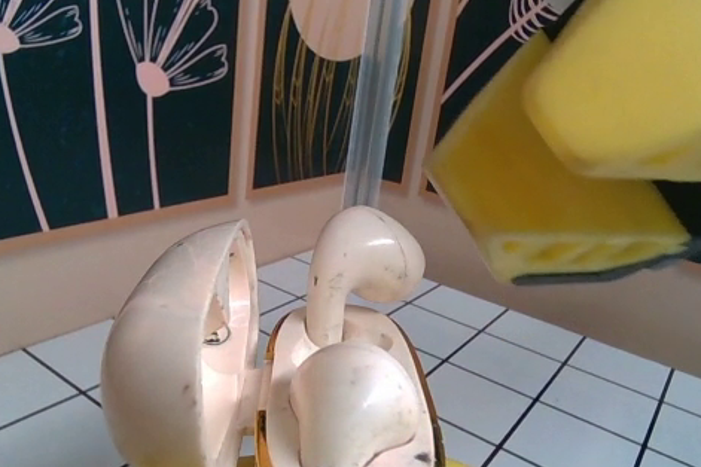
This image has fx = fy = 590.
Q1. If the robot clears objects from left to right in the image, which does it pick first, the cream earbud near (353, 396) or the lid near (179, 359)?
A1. The lid

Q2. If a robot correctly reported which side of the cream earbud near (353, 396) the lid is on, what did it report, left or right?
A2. Left

